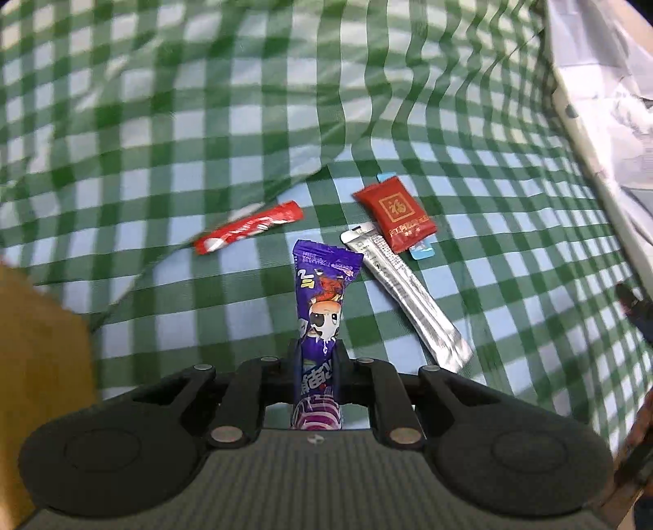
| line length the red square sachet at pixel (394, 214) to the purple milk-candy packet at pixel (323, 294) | 16.7 cm |
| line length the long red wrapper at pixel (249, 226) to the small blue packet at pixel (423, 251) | 16.0 cm |
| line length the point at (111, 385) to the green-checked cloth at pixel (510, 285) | 38.4 cm |
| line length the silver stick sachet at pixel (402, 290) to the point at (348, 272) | 11.8 cm |
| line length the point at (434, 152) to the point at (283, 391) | 35.8 cm |
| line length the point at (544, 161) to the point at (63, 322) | 66.9 cm |
